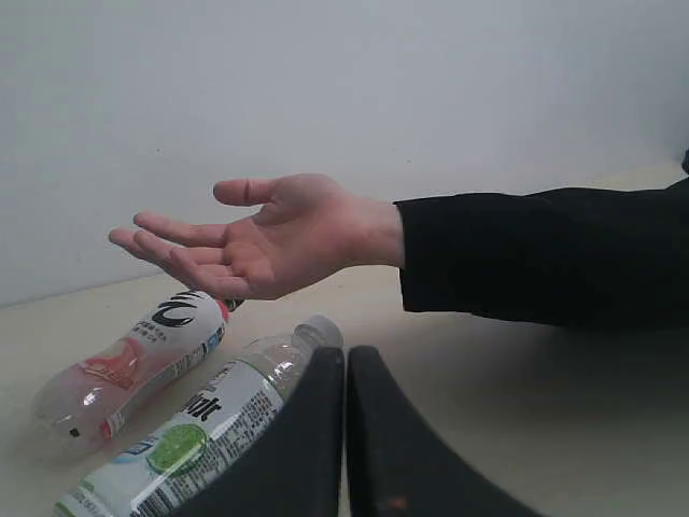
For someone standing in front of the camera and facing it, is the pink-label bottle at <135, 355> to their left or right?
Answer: Right.
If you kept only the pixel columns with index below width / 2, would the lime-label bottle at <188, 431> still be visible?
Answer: Yes.
